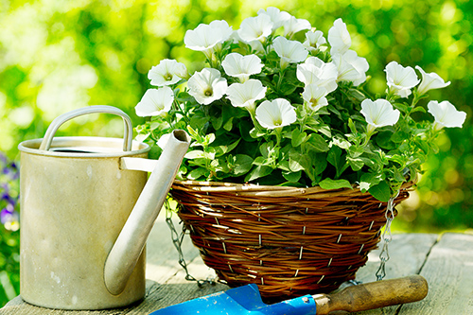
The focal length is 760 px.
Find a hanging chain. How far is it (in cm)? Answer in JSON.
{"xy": [386, 238], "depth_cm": 90.4}
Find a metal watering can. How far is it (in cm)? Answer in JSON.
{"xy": [90, 214], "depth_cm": 86.4}
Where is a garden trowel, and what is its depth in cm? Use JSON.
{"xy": [306, 302], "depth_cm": 84.8}
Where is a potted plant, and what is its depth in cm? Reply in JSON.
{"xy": [289, 147], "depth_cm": 84.3}
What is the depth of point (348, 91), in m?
0.926
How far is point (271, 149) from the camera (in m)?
0.832
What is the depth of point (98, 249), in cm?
87.1
